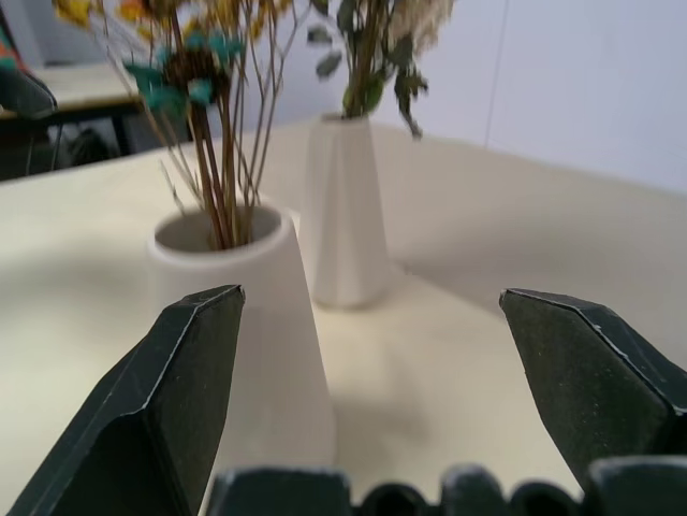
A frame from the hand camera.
Question: How far off is point 596,402 from whoever took this picture?
A: 41 millimeters B: 70 millimeters
Answer: B

Question: Between point 333,166 and point 350,105, what's the distance?
A: 43 millimeters B: 202 millimeters C: 93 millimeters
Answer: A

Question: Estimate depth: point 584,374.
A: 339 millimeters B: 73 millimeters C: 121 millimeters D: 203 millimeters
Answer: B

